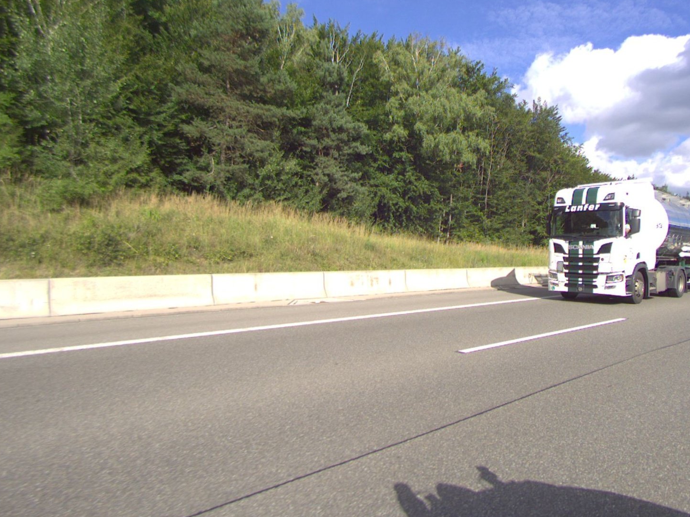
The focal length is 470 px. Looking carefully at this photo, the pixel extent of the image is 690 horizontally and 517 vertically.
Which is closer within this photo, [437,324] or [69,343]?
[69,343]

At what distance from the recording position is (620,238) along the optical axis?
13.4m

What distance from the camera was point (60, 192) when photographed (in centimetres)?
1558

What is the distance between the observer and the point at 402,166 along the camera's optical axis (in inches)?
1445

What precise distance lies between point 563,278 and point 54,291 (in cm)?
1369

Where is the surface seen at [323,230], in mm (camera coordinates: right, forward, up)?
(-914, 20652, 1180)

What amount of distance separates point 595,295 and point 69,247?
16.8 meters

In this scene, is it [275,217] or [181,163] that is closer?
[275,217]

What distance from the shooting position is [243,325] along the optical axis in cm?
963

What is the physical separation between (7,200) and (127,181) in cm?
998

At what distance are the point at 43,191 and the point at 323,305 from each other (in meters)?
9.77

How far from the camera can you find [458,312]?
1166cm

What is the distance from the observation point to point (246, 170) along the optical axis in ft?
88.7

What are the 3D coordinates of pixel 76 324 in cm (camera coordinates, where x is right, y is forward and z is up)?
(-521, 962, -125)

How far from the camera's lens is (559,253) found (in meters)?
14.9

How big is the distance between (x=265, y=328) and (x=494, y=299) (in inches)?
328

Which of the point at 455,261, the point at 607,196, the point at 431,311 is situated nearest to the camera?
the point at 431,311

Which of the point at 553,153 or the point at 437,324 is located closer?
the point at 437,324

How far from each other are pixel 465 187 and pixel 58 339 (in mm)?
43743

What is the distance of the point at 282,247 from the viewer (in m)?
17.5

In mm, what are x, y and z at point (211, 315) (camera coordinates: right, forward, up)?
(-3027, 11054, -1247)

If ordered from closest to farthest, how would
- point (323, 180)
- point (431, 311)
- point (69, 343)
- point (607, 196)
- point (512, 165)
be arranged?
point (69, 343)
point (431, 311)
point (607, 196)
point (323, 180)
point (512, 165)

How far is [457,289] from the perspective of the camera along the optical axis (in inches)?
686
